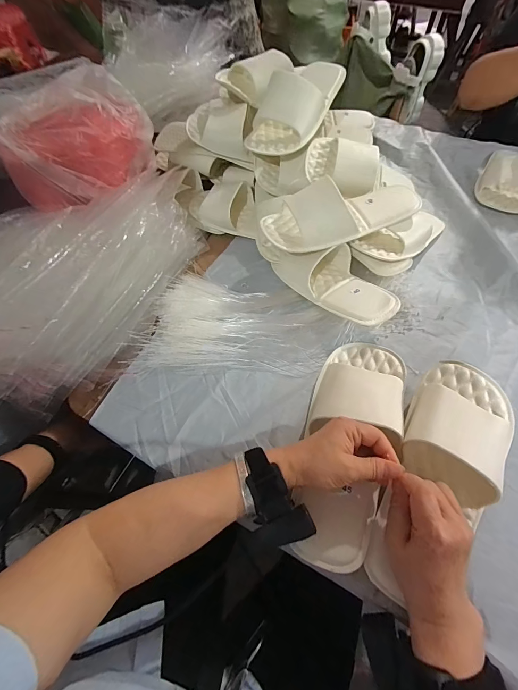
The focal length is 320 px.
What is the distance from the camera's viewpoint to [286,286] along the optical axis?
1.730 feet

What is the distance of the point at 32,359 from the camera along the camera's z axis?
42.1 centimetres

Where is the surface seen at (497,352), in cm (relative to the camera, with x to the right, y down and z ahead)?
(34.7, 1.0, 45.8)

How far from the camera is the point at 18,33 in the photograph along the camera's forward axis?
1.029 m

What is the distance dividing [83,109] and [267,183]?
0.342 meters

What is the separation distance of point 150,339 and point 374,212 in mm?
403

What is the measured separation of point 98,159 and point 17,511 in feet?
1.964

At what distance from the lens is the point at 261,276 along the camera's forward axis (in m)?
0.546

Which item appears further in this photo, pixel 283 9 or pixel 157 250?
pixel 283 9

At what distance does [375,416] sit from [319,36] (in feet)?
7.609

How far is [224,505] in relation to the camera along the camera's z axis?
0.305 meters

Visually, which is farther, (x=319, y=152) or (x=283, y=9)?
(x=283, y=9)

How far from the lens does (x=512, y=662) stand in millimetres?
290

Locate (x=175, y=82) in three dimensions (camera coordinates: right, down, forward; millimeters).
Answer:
(-217, -684, 821)

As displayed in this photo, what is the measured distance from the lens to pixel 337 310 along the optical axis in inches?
18.57

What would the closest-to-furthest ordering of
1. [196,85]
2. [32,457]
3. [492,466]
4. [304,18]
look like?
[492,466]
[32,457]
[196,85]
[304,18]

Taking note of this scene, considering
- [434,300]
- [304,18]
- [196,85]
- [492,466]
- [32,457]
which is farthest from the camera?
[304,18]

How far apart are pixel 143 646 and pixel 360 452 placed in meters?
0.322

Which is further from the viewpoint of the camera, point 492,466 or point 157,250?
point 157,250

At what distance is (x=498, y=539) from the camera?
340 millimetres

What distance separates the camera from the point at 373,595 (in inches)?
12.61

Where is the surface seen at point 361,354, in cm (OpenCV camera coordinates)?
(14.4, 1.3, 44.4)

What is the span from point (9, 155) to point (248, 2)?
1084mm
